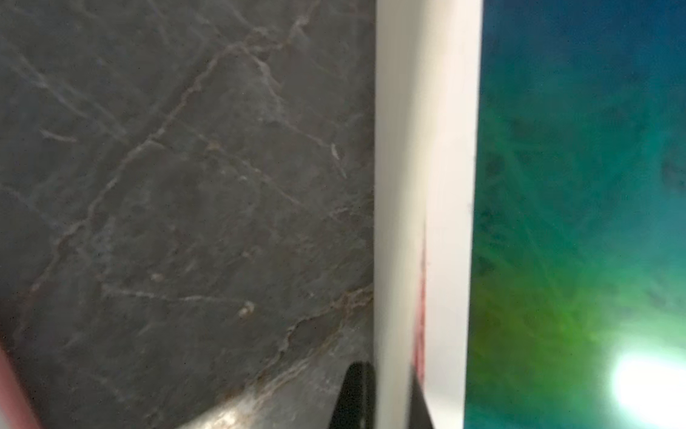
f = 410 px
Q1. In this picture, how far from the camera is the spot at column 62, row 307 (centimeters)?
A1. 8.4 centimeters.

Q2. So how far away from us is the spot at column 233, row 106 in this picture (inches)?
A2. 3.7 inches.

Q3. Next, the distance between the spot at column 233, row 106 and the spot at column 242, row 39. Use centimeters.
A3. 1.4 centimeters.

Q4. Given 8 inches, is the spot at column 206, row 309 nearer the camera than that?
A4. Yes.

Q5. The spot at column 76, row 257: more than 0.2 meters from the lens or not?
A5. No.

